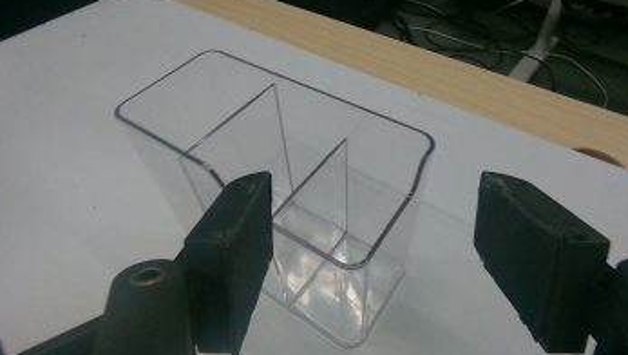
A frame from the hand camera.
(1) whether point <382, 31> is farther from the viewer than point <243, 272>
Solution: Yes
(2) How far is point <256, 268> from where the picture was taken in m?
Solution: Looks like 0.086m.
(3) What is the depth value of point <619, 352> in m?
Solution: Approximately 0.059m.
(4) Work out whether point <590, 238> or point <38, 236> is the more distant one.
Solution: It's point <38, 236>.
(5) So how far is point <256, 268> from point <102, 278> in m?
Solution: They're about 0.193m apart.
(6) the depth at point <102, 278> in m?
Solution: 0.239m, roughly.
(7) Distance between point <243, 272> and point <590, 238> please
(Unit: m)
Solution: roughly 0.064m
